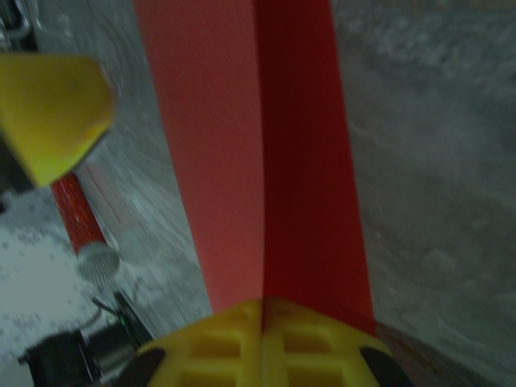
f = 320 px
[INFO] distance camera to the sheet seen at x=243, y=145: 9.9 centimeters
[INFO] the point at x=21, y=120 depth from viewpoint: 11.6 centimeters
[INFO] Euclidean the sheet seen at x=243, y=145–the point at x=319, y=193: 3.2 centimeters
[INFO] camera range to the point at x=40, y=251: 65.7 centimeters
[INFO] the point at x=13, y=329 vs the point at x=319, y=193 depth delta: 56.8 centimeters
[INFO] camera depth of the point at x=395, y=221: 6.7 centimeters
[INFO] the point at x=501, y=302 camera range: 5.5 centimeters
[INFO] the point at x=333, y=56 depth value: 6.5 centimeters
